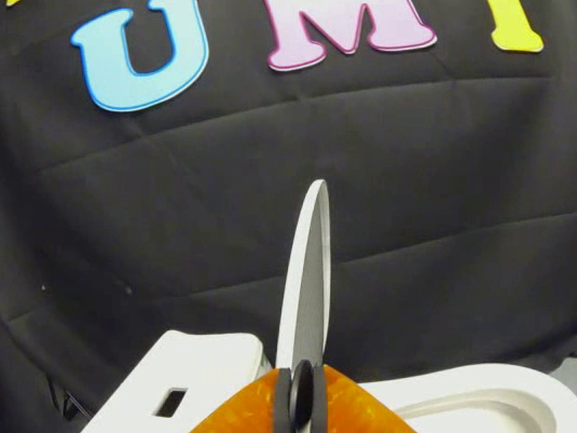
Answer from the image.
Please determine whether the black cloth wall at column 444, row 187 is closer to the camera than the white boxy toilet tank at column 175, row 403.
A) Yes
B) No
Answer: B)
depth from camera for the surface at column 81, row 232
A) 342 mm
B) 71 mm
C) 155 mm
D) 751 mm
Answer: D)
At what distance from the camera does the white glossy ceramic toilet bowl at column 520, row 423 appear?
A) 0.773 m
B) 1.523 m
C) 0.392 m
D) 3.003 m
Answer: C)
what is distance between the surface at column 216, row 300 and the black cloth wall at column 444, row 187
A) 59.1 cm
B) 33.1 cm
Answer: A)
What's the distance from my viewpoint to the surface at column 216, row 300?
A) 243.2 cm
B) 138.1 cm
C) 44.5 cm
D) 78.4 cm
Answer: D)
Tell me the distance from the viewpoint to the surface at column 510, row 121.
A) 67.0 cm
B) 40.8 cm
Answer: A)
